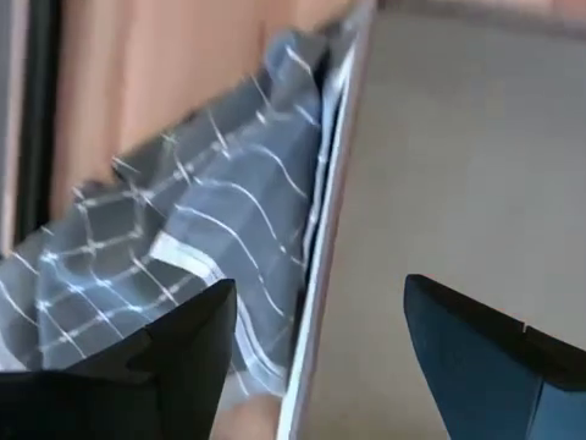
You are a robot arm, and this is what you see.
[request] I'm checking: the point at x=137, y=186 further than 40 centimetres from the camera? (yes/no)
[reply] No.
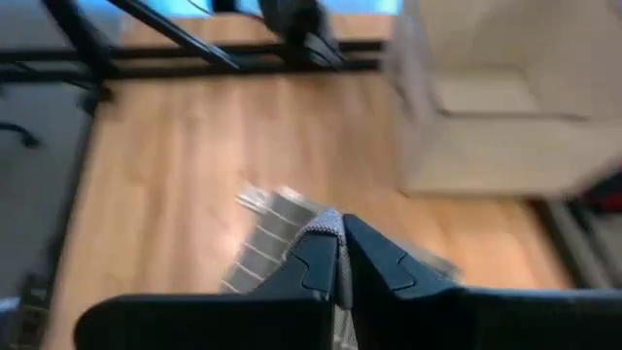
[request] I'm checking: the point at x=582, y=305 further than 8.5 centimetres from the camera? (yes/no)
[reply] No.
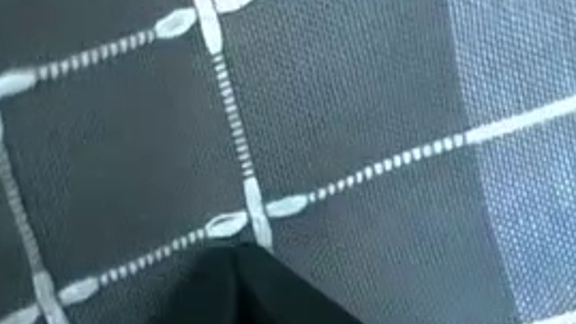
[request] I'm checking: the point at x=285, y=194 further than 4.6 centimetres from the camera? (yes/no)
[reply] Yes.
